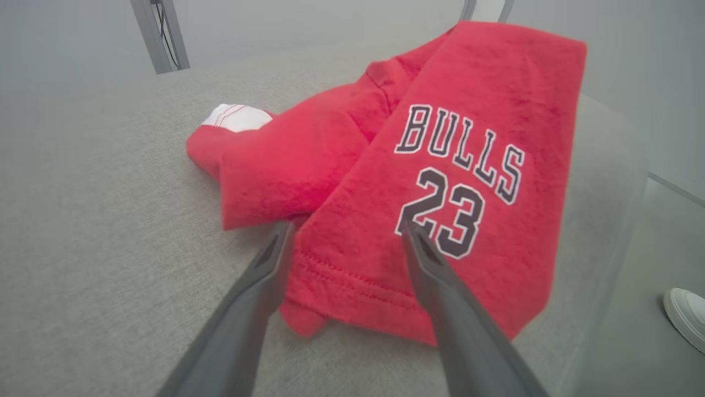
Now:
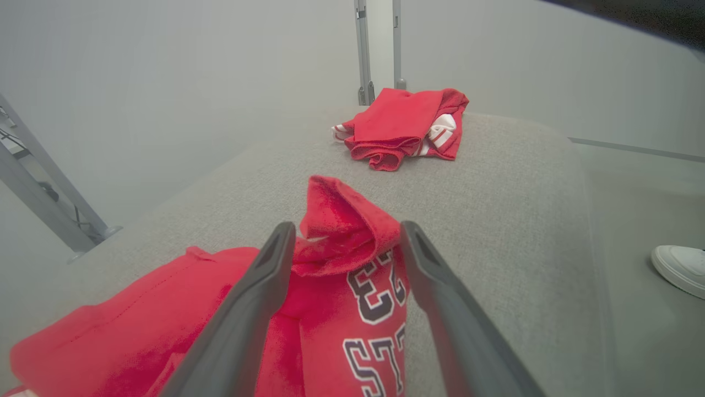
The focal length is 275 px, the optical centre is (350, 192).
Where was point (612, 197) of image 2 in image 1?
[650, 236]
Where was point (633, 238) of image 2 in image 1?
[653, 276]
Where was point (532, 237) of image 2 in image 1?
[579, 173]
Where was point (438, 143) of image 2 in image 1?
hidden
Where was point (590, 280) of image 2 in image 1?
[615, 215]
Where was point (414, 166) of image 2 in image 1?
hidden
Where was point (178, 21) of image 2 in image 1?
out of view
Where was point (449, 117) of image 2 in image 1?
hidden
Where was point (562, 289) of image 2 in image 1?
[589, 209]
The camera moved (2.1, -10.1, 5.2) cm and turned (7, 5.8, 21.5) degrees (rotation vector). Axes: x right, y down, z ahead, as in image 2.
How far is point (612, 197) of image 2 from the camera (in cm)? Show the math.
Same point in image 1: (650, 236)
Lens distortion: too large to triangulate
Depth ≈ 73.9 cm
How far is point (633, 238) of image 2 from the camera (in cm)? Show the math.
Same point in image 1: (653, 276)
Lens distortion: too large to triangulate
Depth ≈ 62.7 cm
